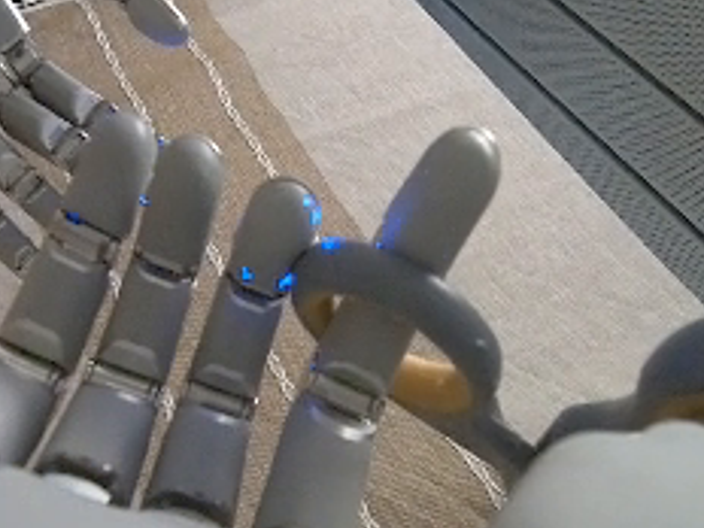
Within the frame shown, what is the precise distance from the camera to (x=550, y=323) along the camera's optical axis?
709 mm

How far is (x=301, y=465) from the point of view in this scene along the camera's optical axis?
112 millimetres

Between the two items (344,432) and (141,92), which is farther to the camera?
(141,92)

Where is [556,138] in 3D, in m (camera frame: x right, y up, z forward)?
(0.528, 0.294, 1.896)

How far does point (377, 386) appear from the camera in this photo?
0.12 metres

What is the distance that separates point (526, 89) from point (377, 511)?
5.177ft

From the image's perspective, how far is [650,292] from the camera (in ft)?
2.46

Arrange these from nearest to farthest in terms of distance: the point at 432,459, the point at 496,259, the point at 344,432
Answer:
the point at 344,432, the point at 432,459, the point at 496,259

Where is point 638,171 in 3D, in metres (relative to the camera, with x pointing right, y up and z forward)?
(0.664, 0.189, 1.702)

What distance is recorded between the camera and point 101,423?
0.11 meters

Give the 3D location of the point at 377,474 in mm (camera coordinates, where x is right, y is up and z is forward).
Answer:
(21, -174, 583)

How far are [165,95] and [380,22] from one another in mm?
328

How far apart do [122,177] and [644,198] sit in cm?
174.7

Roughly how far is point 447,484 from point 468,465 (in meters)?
0.03

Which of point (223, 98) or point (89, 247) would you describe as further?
point (223, 98)

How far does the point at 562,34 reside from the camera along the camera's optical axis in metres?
1.79

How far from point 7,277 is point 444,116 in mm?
557

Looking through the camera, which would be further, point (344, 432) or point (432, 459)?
point (432, 459)

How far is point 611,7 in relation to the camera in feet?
5.42

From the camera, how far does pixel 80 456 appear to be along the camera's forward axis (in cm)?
10.3

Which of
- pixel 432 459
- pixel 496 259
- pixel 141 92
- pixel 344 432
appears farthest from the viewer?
pixel 141 92

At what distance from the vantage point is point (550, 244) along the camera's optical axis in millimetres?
781
